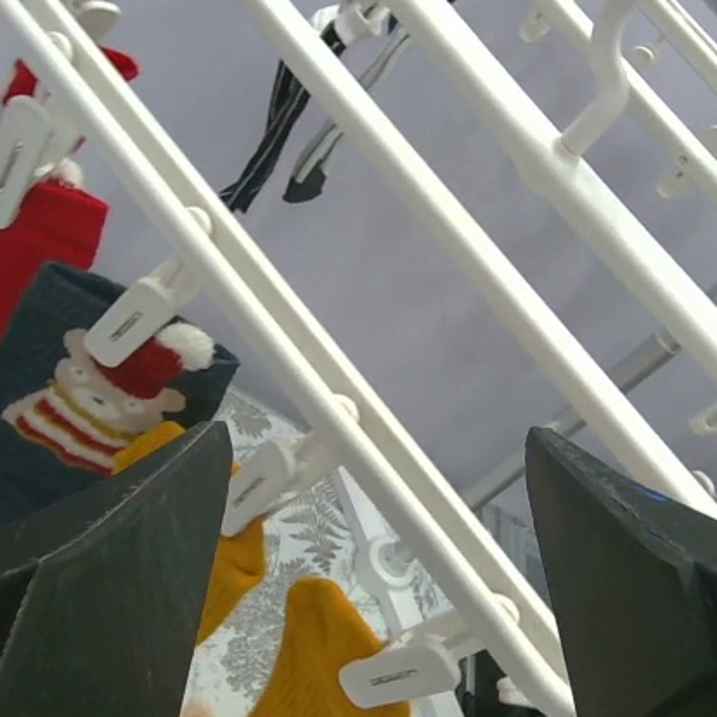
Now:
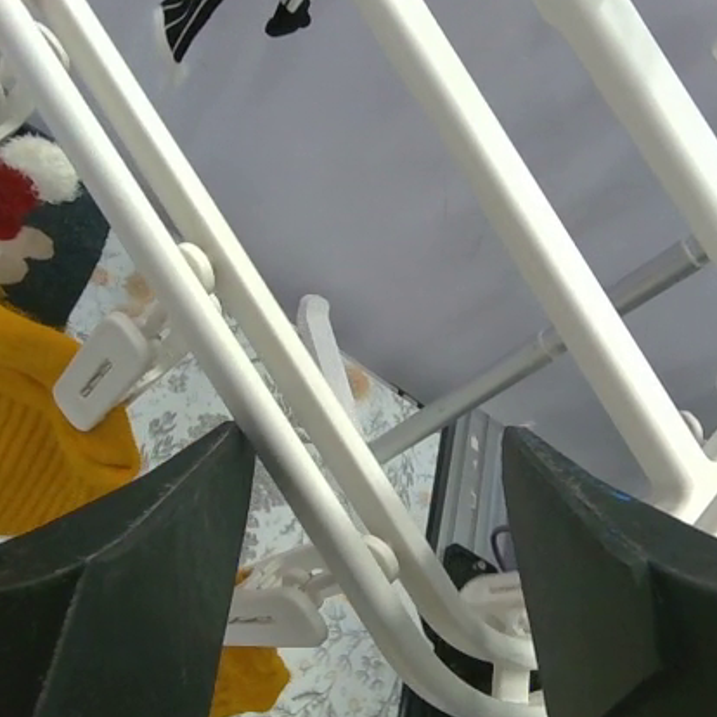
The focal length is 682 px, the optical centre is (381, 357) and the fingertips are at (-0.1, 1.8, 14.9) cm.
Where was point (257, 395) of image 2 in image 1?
[401, 493]
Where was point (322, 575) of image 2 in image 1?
[460, 632]
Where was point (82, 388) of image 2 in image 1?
[235, 499]
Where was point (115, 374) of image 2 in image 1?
[263, 489]
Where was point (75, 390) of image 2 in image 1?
[231, 500]
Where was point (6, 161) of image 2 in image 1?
[162, 343]
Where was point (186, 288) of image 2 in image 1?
[343, 423]
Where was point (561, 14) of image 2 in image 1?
[544, 186]
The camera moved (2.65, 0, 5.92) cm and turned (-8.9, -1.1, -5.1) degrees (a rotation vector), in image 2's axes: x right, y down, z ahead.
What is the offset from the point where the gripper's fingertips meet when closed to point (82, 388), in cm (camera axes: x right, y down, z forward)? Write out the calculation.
In image 1: (235, 499)
Lens distortion: small
With the camera's turn undone = (235, 499) rotated by (8.9, 1.1, 5.1) degrees = (244, 378)
Disparity in x = 244 - 82 = 162 px
Pixels from centre = 244 - 381 = -137 px
Depth = (focal length * move right - pixels from centre * move ahead) / disparity = (682 * 2.65 - (-137) * 5.92) / 162 = (1807.3 - (-811.04)) / 162 = 2618.34 / 162 = 16.2 cm
Right of the camera = (x - centre x) * depth / focal length = (82 - 381) * 16.2 / 682 = -7.1 cm
Down from the camera = (y - centre y) * depth / focal length = (388 - 357) * 16.2 / 682 = 0.7 cm
Offset = (right, down, depth) - fingertips = (-7.1, 0.7, 16.2) - (-0.1, 1.8, 14.9) = (-7.0, -1.1, 1.3) cm
Is that point where the fingertips would close? no
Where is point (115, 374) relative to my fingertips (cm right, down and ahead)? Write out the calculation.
In image 1: (263, 489)
Lens distortion: small
With the camera's turn undone = (263, 489) rotated by (8.9, 1.1, 5.1) degrees = (272, 371)
Disparity in x = 272 - 115 = 157 px
Pixels from centre = 272 - 381 = -109 px
Depth = (focal length * move right - pixels from centre * move ahead) / disparity = (682 * 2.65 - (-109) * 5.92) / 157 = (1807.3 - (-645.28)) / 157 = 2452.58 / 157 = 15.6 cm
Right of the camera = (x - centre x) * depth / focal length = (115 - 381) * 15.6 / 682 = -6.1 cm
Down from the camera = (y - centre y) * depth / focal length = (374 - 357) * 15.6 / 682 = 0.4 cm
Offset = (right, down, depth) - fingertips = (-6.1, 0.4, 15.6) - (-0.1, 1.8, 14.9) = (-6.0, -1.4, 0.7) cm
Is that point where the fingertips would close? no
